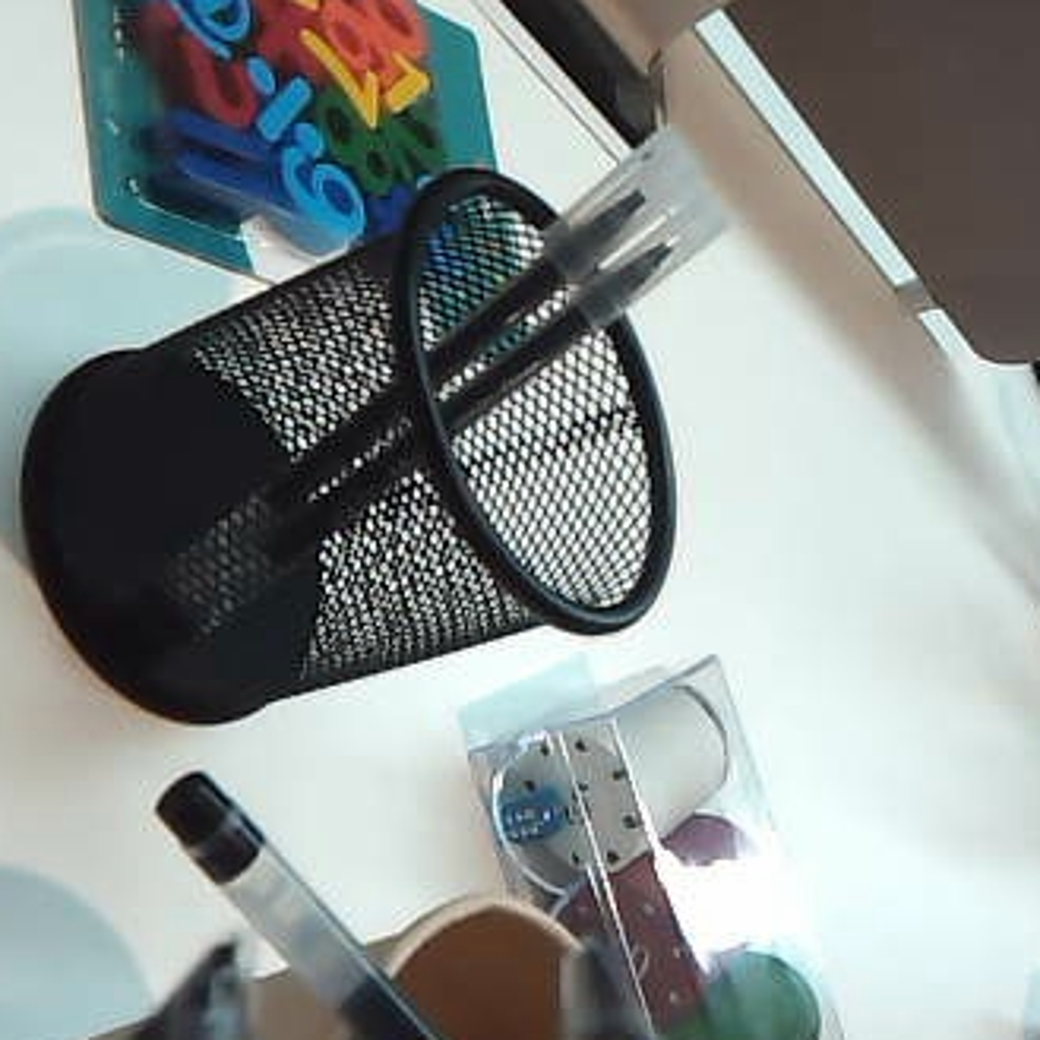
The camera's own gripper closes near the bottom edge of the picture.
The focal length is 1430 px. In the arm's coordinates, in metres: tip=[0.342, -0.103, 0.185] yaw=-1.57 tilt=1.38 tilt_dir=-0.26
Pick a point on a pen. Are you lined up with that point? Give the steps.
Pen: pixel (295, 918)
Spot straight below the gripper: left of the picture
Error right in the picture ≈ 0.040 m
Error up in the picture ≈ 0.034 m
Picture right, in the arm's axes = (cos(yaw), sin(yaw)) = (cos(-1.57), sin(-1.57)) = (0.001, -1.000)
Picture up, in the arm's axes = (-sin(yaw), cos(yaw)) = (1.000, 0.001)
Move = error right × picture right + error up × picture up = 0.040 × (0.001, -1.000) + 0.034 × (1.000, 0.001) = (0.034, -0.040) m
New position = tip + move = (0.342, -0.103) + (0.034, -0.040) = (0.376, -0.143) m
Length of the move = √(0.034² + (-0.040)²) = 0.052 m
Lined up (within 0.02 m)? 0.052 ≥ 0.02, so no
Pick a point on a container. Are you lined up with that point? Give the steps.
Container: pixel (342, 475)
Spot straight below the gripper: left of the picture
Error right in the picture ≈ 0.056 m
Error up in the picture ≈ 0.122 m
Picture right, in the arm's axes = (cos(yaw), sin(yaw)) = (cos(-1.57), sin(-1.57)) = (0.001, -1.000)
Picture up, in the arm's axes = (-sin(yaw), cos(yaw)) = (1.000, 0.001)
Move = error right × picture right + error up × picture up = 0.056 × (0.001, -1.000) + 0.122 × (1.000, 0.001) = (0.122, -0.056) m
New position = tip + move = (0.342, -0.103) + (0.122, -0.056) = (0.464, -0.159) m
Length of the move = √(0.122² + (-0.056)²) = 0.134 m
Lined up (within 0.02 m)? 0.134 ≥ 0.02, so no
